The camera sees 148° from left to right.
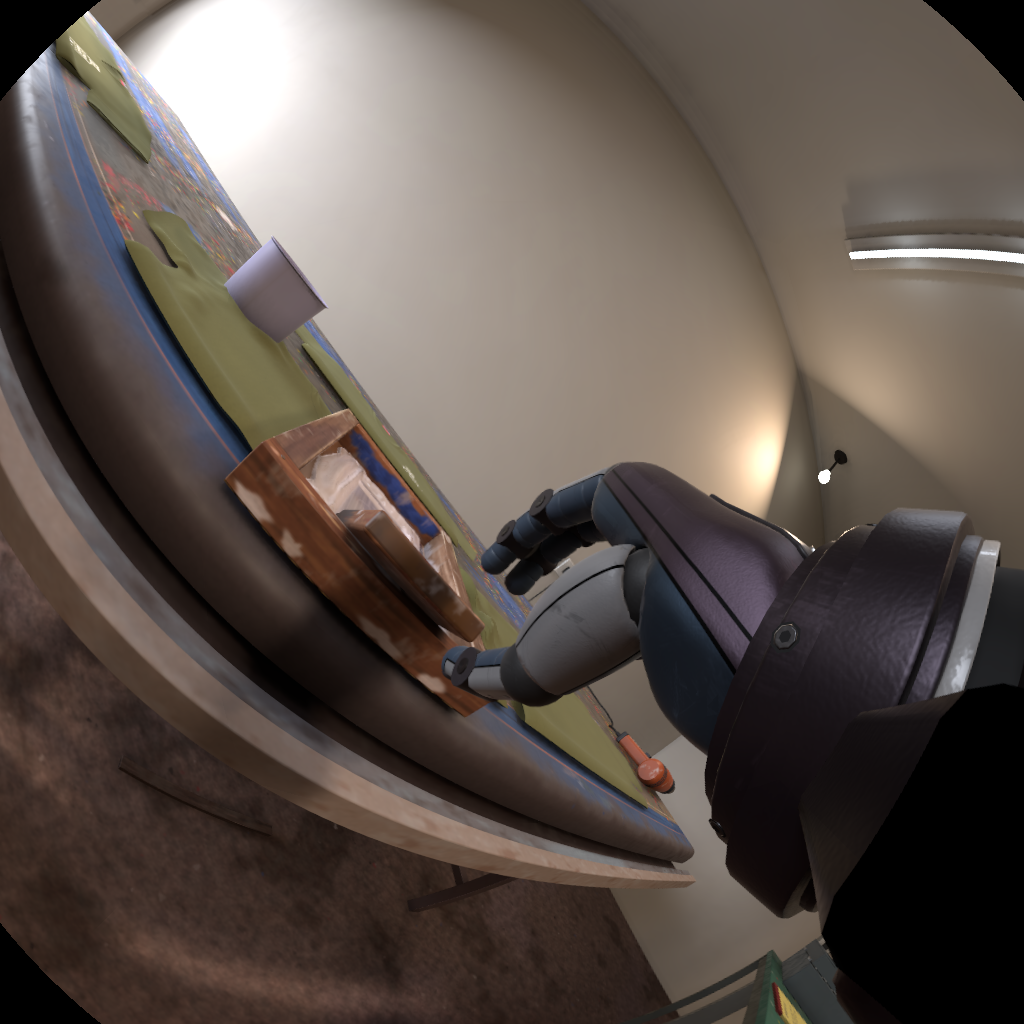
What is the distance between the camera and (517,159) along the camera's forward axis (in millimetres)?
1073

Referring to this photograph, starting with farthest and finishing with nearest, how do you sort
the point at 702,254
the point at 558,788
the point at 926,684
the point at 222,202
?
the point at 702,254 > the point at 222,202 > the point at 558,788 > the point at 926,684

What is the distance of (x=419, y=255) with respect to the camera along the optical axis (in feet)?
3.719

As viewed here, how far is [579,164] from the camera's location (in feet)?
3.702

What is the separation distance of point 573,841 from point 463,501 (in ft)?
3.988

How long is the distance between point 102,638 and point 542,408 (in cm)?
144.3

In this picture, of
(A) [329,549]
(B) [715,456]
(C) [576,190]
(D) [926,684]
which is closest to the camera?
(D) [926,684]

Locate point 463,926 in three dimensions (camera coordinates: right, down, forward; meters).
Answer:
(-0.168, 1.436, 0.821)

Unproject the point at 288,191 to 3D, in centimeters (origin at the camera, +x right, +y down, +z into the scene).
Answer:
(-78.4, -112.4, 90.5)

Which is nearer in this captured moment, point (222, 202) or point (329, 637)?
point (329, 637)

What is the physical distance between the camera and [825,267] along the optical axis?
1148 mm

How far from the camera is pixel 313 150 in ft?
2.837

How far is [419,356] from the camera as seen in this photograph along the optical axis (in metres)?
1.258

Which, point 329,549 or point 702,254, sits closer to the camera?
point 329,549

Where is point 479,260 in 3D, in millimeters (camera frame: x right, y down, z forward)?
(-114, -882, 1193)

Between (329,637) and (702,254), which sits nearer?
(329,637)

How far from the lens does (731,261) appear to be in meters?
1.428

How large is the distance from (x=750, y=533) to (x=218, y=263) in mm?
642

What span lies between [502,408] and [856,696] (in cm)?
143.2

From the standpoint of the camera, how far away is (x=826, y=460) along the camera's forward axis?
6.315 feet

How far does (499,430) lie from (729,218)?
62.39 inches

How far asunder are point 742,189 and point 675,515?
7.209 ft

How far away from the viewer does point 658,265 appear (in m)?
1.357
